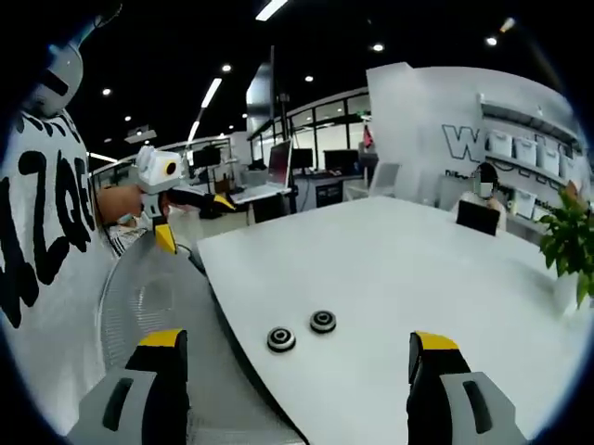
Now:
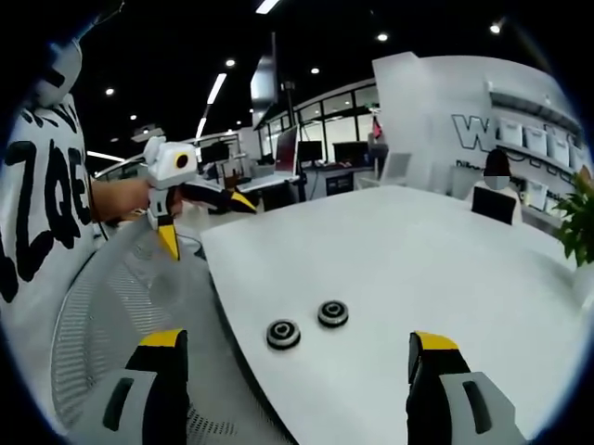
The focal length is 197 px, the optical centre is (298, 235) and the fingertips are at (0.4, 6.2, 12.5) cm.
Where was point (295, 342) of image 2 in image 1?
[292, 346]
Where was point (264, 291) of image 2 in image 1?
[262, 301]
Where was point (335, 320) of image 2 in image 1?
[325, 327]
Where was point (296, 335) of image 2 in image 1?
[292, 340]
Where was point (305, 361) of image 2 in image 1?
[302, 363]
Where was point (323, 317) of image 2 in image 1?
[314, 325]
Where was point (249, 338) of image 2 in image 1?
[250, 342]
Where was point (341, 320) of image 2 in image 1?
[329, 327]
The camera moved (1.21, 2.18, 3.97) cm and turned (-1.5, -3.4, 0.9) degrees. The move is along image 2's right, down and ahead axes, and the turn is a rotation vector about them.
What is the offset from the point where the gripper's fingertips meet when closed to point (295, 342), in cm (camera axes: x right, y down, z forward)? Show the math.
Same point in image 1: (292, 346)
Lens distortion: large, but it has little effect on this depth
With the camera's turn undone = (292, 346) rotated by (1.5, 3.4, -0.9) degrees = (305, 339)
Disparity in x = 305 - 295 = 10 px
Pixels from centre = 305 - 298 = 7 px
Depth = (focal length · move right - pixels from centre · move ahead) / disparity = (197 · 1.21 - 7 · 3.97) / 10 = (238.37 - 27.79) / 10 = 210.58 / 10 = 21.1 cm
Right of the camera ≈ -0.3 cm
Down from the camera ≈ 12.8 cm
From the fingertips = (right, down, depth) - fingertips = (-0.3, 12.8, 21.1) - (0.4, 6.2, 12.5) = (-0.7, 6.6, 8.6) cm
If I closed now, would that point be between the fingertips? no
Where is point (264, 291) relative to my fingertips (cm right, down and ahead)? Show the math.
Same point in image 1: (262, 301)
Lens distortion: too large to triangulate
Estimated depth ≈ 33.1 cm
Right of the camera ≈ -5.9 cm
Down from the camera ≈ 9.8 cm
From the fingertips = (right, down, depth) - fingertips = (-5.9, 9.8, 33.1) - (0.4, 6.2, 12.5) = (-6.3, 3.6, 20.6) cm
If I closed now, would that point be between the fingertips? no
